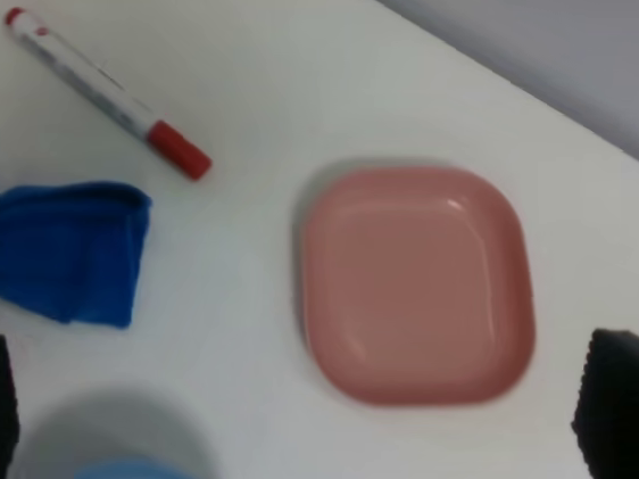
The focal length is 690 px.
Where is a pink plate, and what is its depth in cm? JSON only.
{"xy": [417, 280], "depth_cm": 39.8}
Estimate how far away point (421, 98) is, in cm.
43.6
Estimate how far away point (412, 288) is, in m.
0.396
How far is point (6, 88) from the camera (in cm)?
39.9
